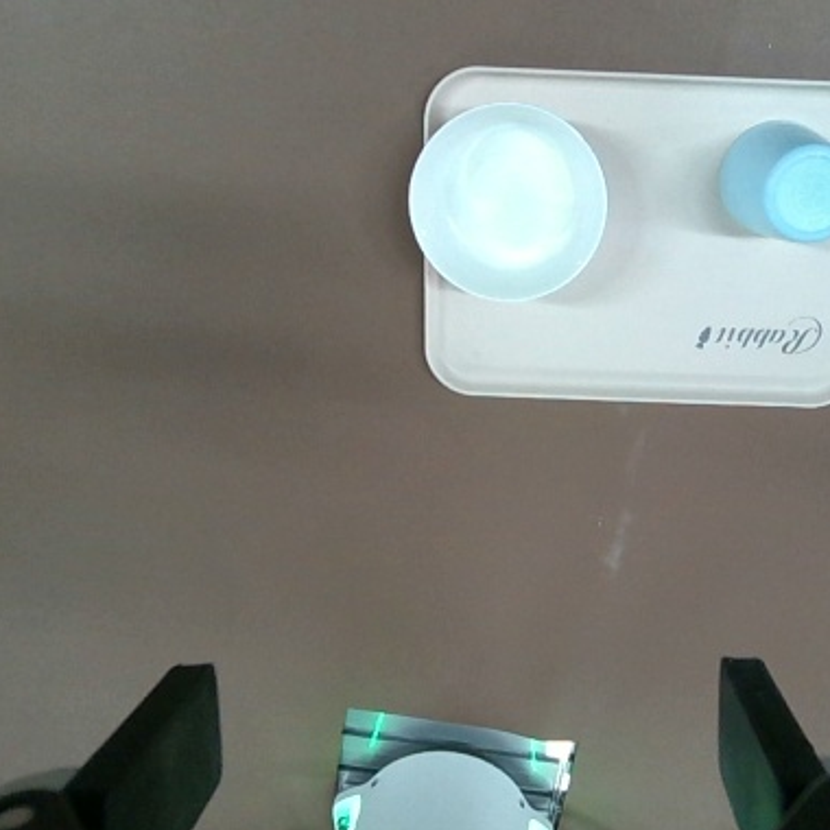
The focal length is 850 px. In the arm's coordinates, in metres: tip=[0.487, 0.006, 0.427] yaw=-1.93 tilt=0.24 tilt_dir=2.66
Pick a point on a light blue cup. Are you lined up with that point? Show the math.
Light blue cup: at (789, 184)
Spot straight below the gripper: (527, 249)
Offset right in the picture ≈ 0.150 m
Offset up in the picture ≈ 0.049 m
Picture right, in the arm's axes = (cos(yaw), sin(yaw)) = (cos(-1.93), sin(-1.93)) = (-0.352, -0.936)
Picture up, in the arm's axes = (-sin(yaw), cos(yaw)) = (0.936, -0.352)
Move = offset right * picture right + offset up * picture up = 0.150 * (-0.352, -0.936) + 0.049 * (0.936, -0.352) = (-0.007, -0.158) m
New position = tip + move = (0.487, 0.006) + (-0.007, -0.158) = (0.480, -0.152) m
Length of the move = sqrt((-0.007)^2 + (-0.158)^2) = 0.158 m
Lined up (within 0.02 m)? 0.158 >= 0.02, so no
